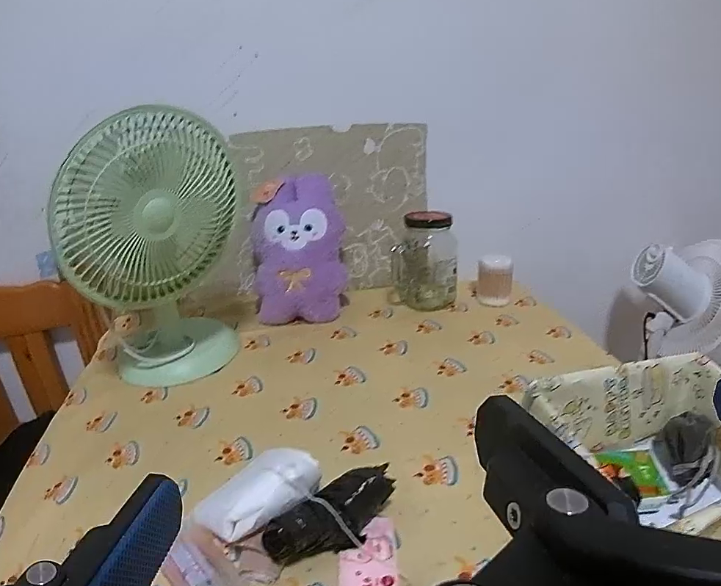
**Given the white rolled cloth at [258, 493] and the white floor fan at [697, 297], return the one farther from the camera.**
The white floor fan.

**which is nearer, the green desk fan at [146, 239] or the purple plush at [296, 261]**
The green desk fan.

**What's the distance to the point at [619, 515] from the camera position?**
5.6 centimetres.

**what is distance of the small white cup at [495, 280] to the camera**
67.7 centimetres.

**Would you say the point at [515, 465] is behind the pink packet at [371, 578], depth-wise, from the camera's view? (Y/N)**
N.

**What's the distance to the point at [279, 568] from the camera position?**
26.4 centimetres.

